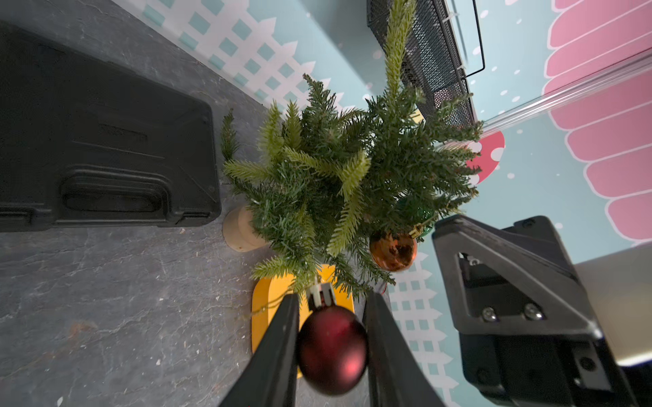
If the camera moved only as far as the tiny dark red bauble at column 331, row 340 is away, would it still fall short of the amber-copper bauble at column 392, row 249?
yes
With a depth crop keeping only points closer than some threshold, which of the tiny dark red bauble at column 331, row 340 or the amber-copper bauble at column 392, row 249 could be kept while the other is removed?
the tiny dark red bauble
